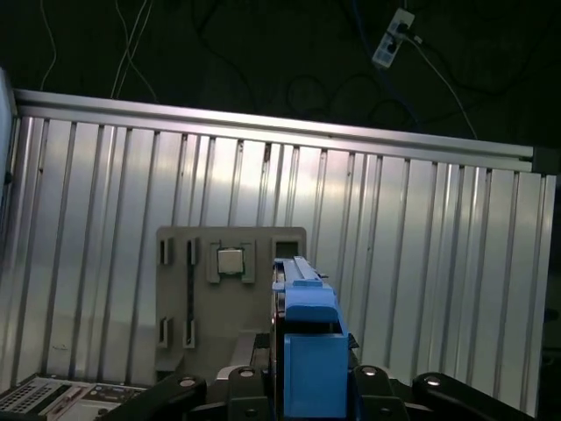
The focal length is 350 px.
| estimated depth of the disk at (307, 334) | 118mm. |
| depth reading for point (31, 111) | 490mm. |
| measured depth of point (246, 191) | 492mm. |
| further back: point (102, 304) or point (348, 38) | Point (348, 38). |
